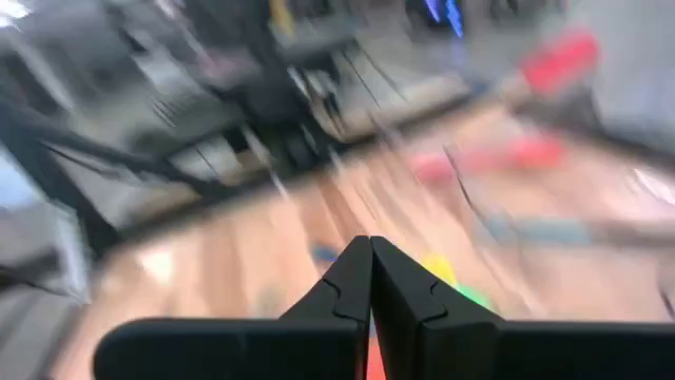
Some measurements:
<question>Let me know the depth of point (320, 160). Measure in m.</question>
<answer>I'd say 0.607 m.</answer>
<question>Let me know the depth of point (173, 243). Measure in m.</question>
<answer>I'd say 0.550 m.</answer>
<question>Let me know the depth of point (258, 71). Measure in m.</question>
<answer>I'd say 0.547 m.</answer>
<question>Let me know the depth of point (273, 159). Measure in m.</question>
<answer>I'd say 0.631 m.</answer>
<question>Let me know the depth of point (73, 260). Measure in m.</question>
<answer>I'd say 0.499 m.</answer>
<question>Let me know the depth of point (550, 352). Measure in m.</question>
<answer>I'd say 0.034 m.</answer>
